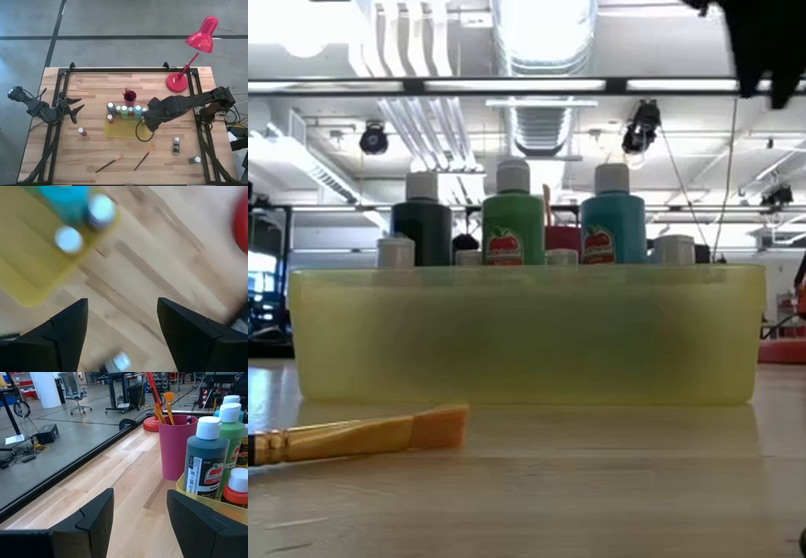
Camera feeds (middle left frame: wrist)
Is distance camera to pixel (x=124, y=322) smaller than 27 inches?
yes
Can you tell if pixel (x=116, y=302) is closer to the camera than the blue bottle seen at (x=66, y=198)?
no
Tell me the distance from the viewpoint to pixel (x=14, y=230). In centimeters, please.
25.9 centimeters.
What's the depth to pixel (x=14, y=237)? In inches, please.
Pixel (x=14, y=237) sits about 10.3 inches away.
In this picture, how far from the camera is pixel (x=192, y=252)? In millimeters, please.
The camera is 332 millimeters from pixel (x=192, y=252).
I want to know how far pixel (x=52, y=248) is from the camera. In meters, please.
It's about 0.276 meters away.
